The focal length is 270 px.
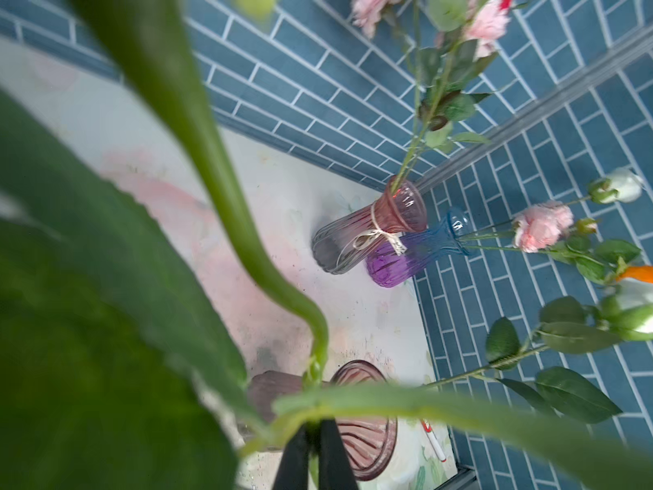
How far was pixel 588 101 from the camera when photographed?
25.10 inches

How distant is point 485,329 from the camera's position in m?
0.704

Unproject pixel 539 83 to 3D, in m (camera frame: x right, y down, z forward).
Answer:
(0.455, -0.321, 0.648)

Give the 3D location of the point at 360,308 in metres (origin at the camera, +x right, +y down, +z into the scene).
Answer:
(0.076, 0.140, 0.622)

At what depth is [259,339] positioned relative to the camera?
442 mm

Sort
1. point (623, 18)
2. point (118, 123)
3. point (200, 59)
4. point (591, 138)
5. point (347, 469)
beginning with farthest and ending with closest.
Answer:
point (591, 138)
point (623, 18)
point (200, 59)
point (118, 123)
point (347, 469)

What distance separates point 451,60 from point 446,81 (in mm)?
20

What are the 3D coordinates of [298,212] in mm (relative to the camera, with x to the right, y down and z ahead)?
(-65, -61, 606)

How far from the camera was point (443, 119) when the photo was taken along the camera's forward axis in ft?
1.252

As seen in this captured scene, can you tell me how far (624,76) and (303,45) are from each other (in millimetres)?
632

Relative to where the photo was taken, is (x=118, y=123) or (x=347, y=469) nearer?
(x=347, y=469)

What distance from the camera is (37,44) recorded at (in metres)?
0.412

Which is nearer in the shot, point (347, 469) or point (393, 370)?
point (347, 469)

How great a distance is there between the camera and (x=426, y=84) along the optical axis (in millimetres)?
332

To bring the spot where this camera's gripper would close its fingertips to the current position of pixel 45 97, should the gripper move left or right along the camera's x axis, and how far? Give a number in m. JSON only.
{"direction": "left", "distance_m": 0.390}

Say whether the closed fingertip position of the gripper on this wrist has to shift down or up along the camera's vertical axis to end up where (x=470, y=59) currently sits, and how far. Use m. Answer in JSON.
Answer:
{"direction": "up", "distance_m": 0.245}

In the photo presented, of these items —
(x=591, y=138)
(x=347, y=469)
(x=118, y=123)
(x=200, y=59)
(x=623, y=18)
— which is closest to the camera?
(x=347, y=469)

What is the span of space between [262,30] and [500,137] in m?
0.615

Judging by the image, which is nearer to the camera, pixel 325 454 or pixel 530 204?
pixel 325 454

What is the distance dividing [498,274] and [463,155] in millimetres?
316

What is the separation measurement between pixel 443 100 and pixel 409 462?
2.028 feet

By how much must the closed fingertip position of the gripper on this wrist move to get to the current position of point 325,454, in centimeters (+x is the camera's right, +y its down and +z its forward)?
(0.6, -0.6, -2.0)

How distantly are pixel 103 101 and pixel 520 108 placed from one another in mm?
855

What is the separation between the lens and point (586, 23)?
54.8 centimetres

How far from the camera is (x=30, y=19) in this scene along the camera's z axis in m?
0.389

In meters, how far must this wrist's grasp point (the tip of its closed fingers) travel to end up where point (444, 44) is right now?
0.354

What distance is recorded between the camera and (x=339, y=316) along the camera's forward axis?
1.881ft
